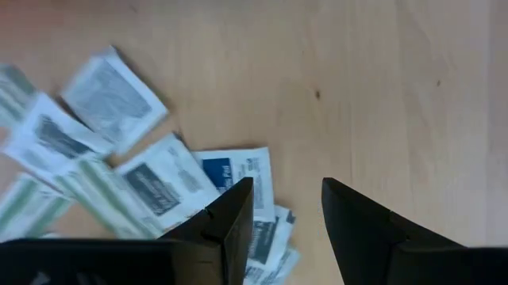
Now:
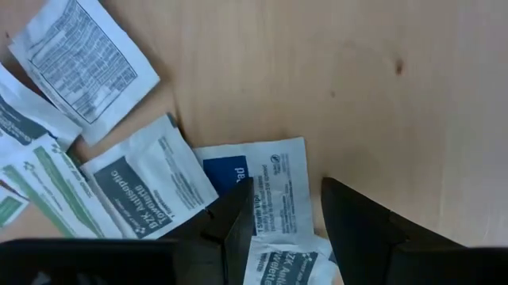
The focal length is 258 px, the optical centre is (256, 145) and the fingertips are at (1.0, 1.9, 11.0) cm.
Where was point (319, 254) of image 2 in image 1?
[280, 217]
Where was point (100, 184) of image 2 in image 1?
[128, 181]
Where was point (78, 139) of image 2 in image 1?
[112, 152]
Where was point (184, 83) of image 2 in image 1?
[183, 111]
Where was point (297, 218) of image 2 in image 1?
[264, 199]
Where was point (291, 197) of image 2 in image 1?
[260, 185]
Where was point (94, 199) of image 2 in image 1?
[124, 193]
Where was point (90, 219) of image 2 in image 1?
[122, 207]
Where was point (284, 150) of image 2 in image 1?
[255, 155]
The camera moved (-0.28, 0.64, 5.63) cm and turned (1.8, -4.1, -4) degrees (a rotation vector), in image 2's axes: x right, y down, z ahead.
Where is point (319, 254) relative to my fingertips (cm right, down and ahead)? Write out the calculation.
Match in image 1: (280, 217)
Lens distortion: small
With the camera's turn undone = (280, 217) rotated by (-1.8, 4.1, 4) degrees = (294, 229)
Shift in x = 294 − 319 = -25 px
Pixels from centre = 294 − 256 = 38 px
Depth = (focal length × move right − pixels from centre × move ahead) / shift = (258 × (-0.28) − 38 × 5.63) / (-25) = (-72.24 − 213.94) / (-25) = -286.18 / (-25) = 11.4 cm
Right of the camera = (x − centre x) × depth / focal length = (319 − 256) × 11.4 / 258 = 2.8 cm
Down from the camera = (y − centre y) × depth / focal length = (254 − 145) × 11.4 / 258 = 4.8 cm
Offset = (right, down, depth) − fingertips = (2.8, 4.8, 11.4) − (1.0, 1.9, 11.0) = (1.8, 2.9, 0.4) cm
If I closed now, would that point be between the fingertips? no
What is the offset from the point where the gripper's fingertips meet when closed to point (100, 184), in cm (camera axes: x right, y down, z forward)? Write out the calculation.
Match in image 1: (128, 181)
Lens distortion: small
With the camera's turn undone = (128, 181) rotated by (-1.8, 4.1, 4) degrees = (147, 180)
Shift in x = 147 − 100 = 47 px
Pixels from centre = 147 − 256 = -109 px
Depth = (focal length × move right − pixels from centre × move ahead) / shift = (258 × (-0.28) − (-109) × 5.63) / 47 = (-72.24 − (-613.67)) / 47 = 541.43 / 47 = 11.5 cm
Right of the camera = (x − centre x) × depth / focal length = (100 − 256) × 11.5 / 258 = -7.0 cm
Down from the camera = (y − centre y) × depth / focal length = (184 − 145) × 11.5 / 258 = 1.7 cm
Offset = (right, down, depth) − fingertips = (-7.0, 1.7, 11.5) − (1.0, 1.9, 11.0) = (-8.0, -0.2, 0.5) cm
If I closed now, would that point be between the fingertips? no
